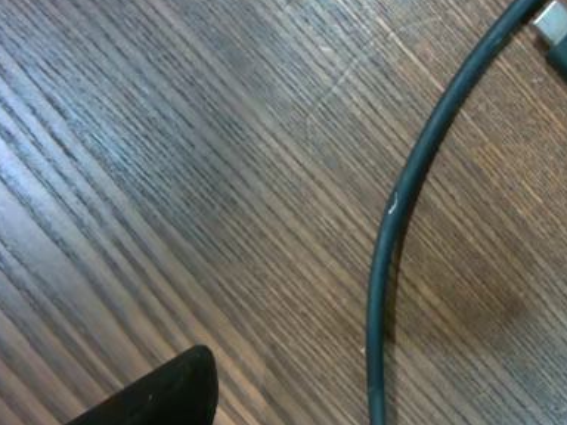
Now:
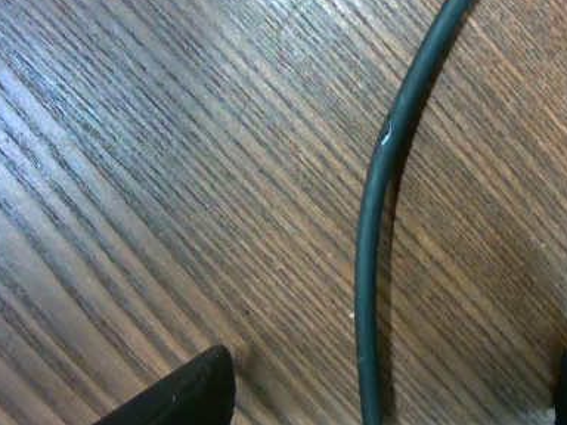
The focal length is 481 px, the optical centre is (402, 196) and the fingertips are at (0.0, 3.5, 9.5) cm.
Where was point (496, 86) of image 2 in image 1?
[483, 164]
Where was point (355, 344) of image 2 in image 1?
[365, 373]
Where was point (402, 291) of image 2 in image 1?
[405, 330]
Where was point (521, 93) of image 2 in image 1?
[503, 170]
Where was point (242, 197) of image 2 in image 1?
[272, 251]
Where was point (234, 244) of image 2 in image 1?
[264, 290]
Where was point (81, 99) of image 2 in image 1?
[141, 170]
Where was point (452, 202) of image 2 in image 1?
[446, 258]
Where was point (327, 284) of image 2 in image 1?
[342, 324]
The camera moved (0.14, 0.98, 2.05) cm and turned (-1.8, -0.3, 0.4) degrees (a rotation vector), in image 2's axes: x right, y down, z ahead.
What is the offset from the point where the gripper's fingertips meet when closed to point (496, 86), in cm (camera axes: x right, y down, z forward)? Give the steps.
Same point in image 1: (483, 164)
Lens distortion: small
Corrected for the turn = (483, 164) rotated by (1.8, 0.3, -0.4) degrees = (486, 148)
Shift in y = 148 - 86 = 62 px
Pixels from centre = 148 - 196 = -48 px
Depth = (focal length · move down - pixels from centre · move ahead) / shift = (481 · 0.98 - (-48) · 2.05) / 62 = (471.38 - (-98.4)) / 62 = 569.78 / 62 = 9.2 cm
Right of the camera = (x - centre x) · depth / focal length = (496 - 402) · 9.2 / 481 = 1.8 cm
Down from the camera = (y - centre y) · depth / focal length = (86 - 196) · 9.2 / 481 = -2.1 cm
From the fingertips = (right, down, depth) - fingertips = (1.8, -2.1, 9.2) - (0.0, 3.5, 9.5) = (1.8, -5.6, -0.3) cm
Between the fingers? no
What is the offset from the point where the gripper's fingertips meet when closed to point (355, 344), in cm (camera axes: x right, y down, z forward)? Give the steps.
Same point in image 1: (365, 373)
Lens distortion: small
Corrected for the turn = (365, 373) rotated by (1.8, 0.3, -0.4) degrees = (369, 356)
Shift in x = 369 - 355 = 14 px
Pixels from centre = 369 - 402 = -33 px
Depth = (focal length · move right - pixels from centre · move ahead) / shift = (481 · 0.14 - (-33) · 2.05) / 14 = (67.34 - (-67.65)) / 14 = 134.99 / 14 = 9.6 cm
Right of the camera = (x - centre x) · depth / focal length = (355 - 402) · 9.6 / 481 = -0.9 cm
Down from the camera = (y - centre y) · depth / focal length = (344 - 196) · 9.6 / 481 = 3.0 cm
From the fingertips = (right, down, depth) - fingertips = (-0.9, 3.0, 9.6) - (0.0, 3.5, 9.5) = (-0.9, -0.5, 0.1) cm
Between the fingers? yes
